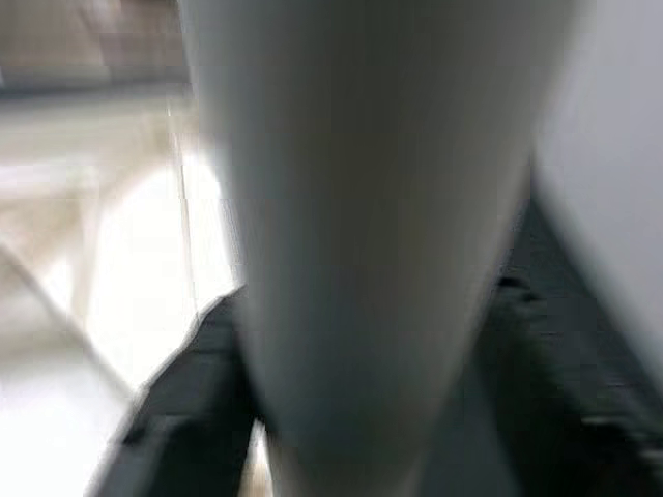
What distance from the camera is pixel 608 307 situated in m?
0.334

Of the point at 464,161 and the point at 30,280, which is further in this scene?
the point at 30,280

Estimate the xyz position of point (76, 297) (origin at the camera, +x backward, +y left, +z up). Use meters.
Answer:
(-0.299, 0.182, -0.039)

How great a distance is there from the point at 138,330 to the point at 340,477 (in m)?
0.251

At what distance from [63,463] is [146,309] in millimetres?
106

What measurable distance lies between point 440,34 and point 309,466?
6.9 centimetres

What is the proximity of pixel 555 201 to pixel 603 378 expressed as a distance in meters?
0.430

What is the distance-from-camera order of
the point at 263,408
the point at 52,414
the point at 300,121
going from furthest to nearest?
the point at 52,414 > the point at 263,408 > the point at 300,121

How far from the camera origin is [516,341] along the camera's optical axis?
0.068m

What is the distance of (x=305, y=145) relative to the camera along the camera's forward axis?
4.4cm

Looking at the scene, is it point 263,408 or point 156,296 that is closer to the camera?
point 263,408

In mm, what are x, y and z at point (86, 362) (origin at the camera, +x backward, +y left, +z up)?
(-263, 154, -76)

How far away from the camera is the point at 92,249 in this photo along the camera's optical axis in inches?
13.54

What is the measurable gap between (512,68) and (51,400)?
30.0 cm

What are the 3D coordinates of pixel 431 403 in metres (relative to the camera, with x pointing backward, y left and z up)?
(-0.067, -0.017, -0.026)

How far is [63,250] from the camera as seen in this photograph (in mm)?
338

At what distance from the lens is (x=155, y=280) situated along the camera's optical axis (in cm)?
32.5

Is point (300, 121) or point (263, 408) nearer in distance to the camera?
point (300, 121)

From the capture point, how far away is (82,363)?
0.263 m

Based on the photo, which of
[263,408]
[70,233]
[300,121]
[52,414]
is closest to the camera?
[300,121]

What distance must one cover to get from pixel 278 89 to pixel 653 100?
379 mm

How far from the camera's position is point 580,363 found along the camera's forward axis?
0.061m

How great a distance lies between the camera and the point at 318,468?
0.234 feet
